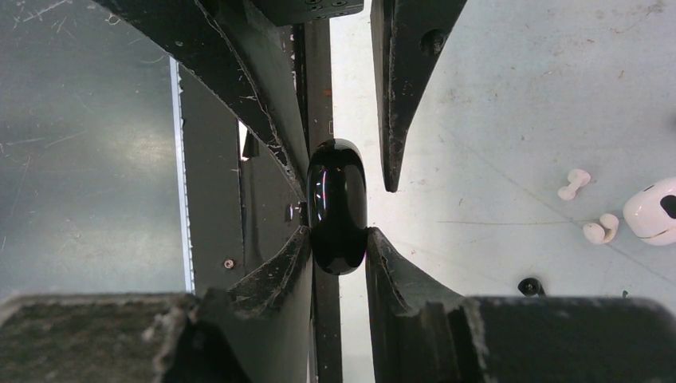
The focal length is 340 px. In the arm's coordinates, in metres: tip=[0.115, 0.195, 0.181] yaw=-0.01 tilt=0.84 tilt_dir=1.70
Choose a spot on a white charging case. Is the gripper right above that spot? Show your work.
White charging case: at (649, 211)
Going straight down, the gripper lands at: (339, 233)
Offset right in the picture: about 0.219 m
Offset up in the picture: about -0.007 m (as if seen from straight overhead; perspective puts the point's pixel above the landing spot)
Picture right, in the arm's axes = (cos(yaw), sin(yaw)) = (cos(-0.01), sin(-0.01)) = (1.000, -0.010)
Picture up, in the arm's axes = (-sin(yaw), cos(yaw)) = (0.010, 1.000)
Move = offset right * picture right + offset up * picture up = 0.219 * (1.000, -0.010) + (-0.007) * (0.010, 1.000) = (0.219, -0.009) m
Goal = tip + move = (0.115, 0.195) + (0.219, -0.009) = (0.334, 0.186) m
Length of the move = sqrt(0.219^2 + (-0.009)^2) = 0.219 m
Lined up (within 0.02 m)? 0.219 >= 0.02, so no
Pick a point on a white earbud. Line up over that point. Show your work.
White earbud: at (599, 234)
Going straight down, the gripper lands at: (339, 233)
Offset right in the picture: about 0.189 m
Offset up in the picture: about -0.027 m
Picture right, in the arm's axes = (cos(yaw), sin(yaw)) = (cos(-0.01), sin(-0.01)) = (1.000, -0.010)
Picture up, in the arm's axes = (-sin(yaw), cos(yaw)) = (0.010, 1.000)
Move = offset right * picture right + offset up * picture up = 0.189 * (1.000, -0.010) + (-0.027) * (0.010, 1.000) = (0.189, -0.029) m
Goal = tip + move = (0.115, 0.195) + (0.189, -0.029) = (0.304, 0.166) m
Length of the move = sqrt(0.189^2 + (-0.029)^2) = 0.191 m
Lined up to begin with (within 0.02 m)? 0.191 >= 0.02, so no
